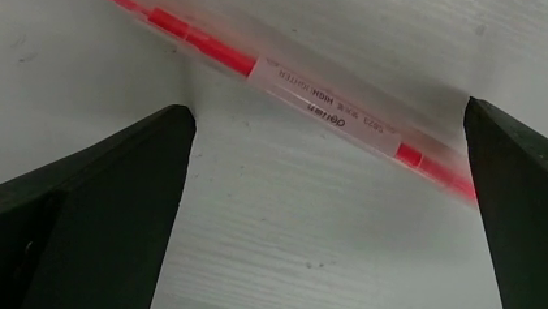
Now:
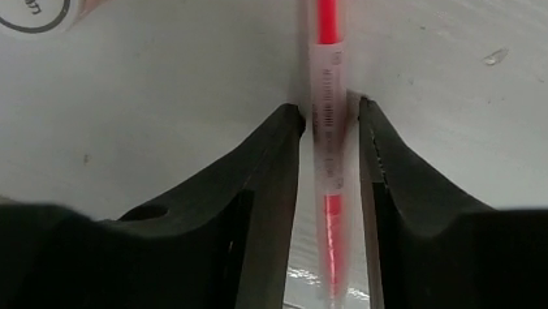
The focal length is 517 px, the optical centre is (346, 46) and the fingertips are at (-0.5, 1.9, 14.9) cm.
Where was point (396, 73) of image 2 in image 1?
[232, 116]
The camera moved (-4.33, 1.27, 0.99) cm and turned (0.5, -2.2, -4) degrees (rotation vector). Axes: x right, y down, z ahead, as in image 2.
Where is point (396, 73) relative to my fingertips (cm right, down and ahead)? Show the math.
In image 1: (232, 116)
Lens distortion: small
Without the rotation = (232, 116) rotated by (-0.5, 2.2, 4) degrees = (248, 113)
Parallax in x = 248 - 396 = -148 px
Pixels from centre = 248 - 346 = -98 px
Depth = (focal length × move right - pixels from centre × move ahead) / parallax = (517 × (-4.33) - (-98) × 0.99) / (-148) = (-2238.61 - (-97.02)) / (-148) = -2141.59 / (-148) = 14.5 cm
Right of the camera = (x - centre x) × depth / focal length = (396 - 346) × 14.5 / 517 = 1.4 cm
Down from the camera = (y - centre y) × depth / focal length = (73 - 46) × 14.5 / 517 = 0.8 cm
Offset = (right, down, depth) - fingertips = (1.4, 0.8, 14.5) - (-0.5, 1.9, 14.9) = (1.9, -1.1, -0.4) cm
Between the fingers? maybe
